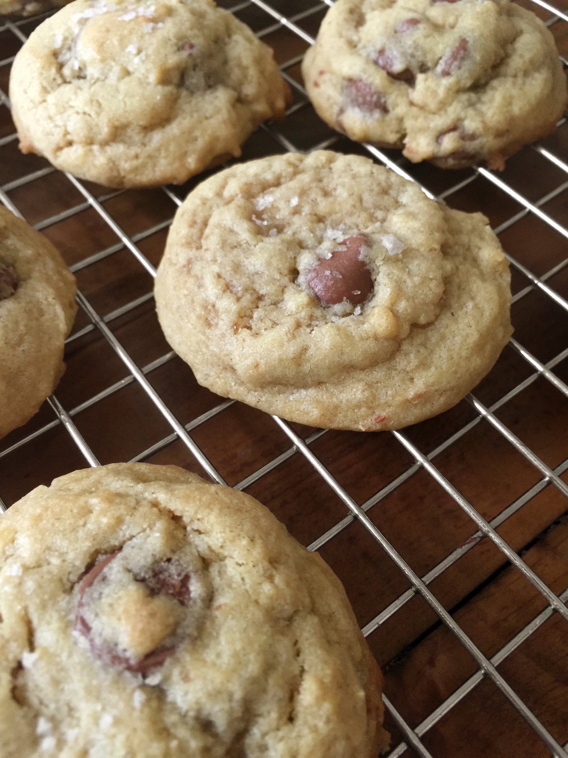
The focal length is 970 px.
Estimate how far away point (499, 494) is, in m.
0.223
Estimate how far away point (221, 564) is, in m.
0.181
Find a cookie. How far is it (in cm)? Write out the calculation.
Position in the image: (331, 293)
Edge pixels: (164, 260), (510, 327)
Apparent span = sqrt((510 - 164)^2 + (327 - 260)^2) = 352 px
Actual span: about 7.9 cm
Depth = focal length * actual span / apparent span = 970 * 7.9 / 352 = 21.8 cm
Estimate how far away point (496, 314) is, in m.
0.219
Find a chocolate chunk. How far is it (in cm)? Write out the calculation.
Position in the image: (157, 584)
Edge pixels: (98, 658), (172, 559)
Apparent span = sqrt((172 - 98)^2 + (658 - 559)^2) = 124 px
Actual span: about 2.2 cm
Depth = focal length * actual span / apparent span = 970 * 2.2 / 124 = 17.2 cm
